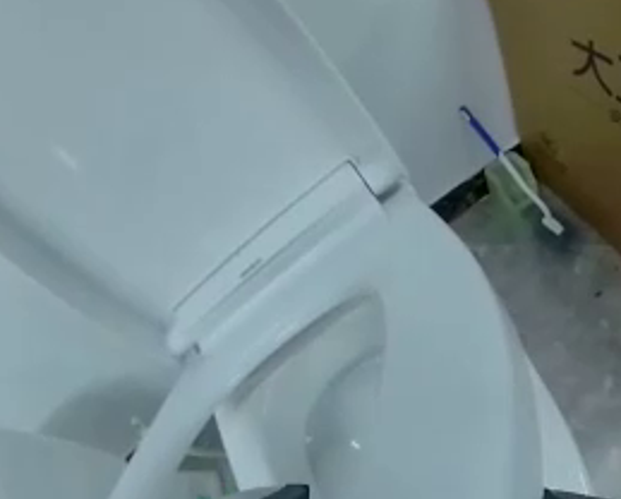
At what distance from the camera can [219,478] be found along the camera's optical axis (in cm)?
92.8

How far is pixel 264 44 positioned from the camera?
1.125 feet

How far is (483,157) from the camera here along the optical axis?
0.766 metres

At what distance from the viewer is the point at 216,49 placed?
1.129 ft

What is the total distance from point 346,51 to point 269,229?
0.327 meters

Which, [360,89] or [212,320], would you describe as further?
[360,89]

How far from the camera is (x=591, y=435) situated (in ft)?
1.493

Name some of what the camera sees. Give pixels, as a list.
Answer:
- toilet seat [456, 346]

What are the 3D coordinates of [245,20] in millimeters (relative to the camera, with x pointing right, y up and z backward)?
(-68, 210, -330)

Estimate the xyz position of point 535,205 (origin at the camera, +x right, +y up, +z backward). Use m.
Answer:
(0.496, 0.118, -0.717)

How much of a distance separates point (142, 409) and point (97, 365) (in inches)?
9.19

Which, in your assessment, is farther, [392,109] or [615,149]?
[392,109]

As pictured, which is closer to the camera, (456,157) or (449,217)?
(456,157)

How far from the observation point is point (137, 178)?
1.299 feet

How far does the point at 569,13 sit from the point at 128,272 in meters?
0.639

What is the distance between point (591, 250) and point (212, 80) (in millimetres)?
738

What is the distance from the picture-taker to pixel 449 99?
656mm

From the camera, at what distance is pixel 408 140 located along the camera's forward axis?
0.697 meters
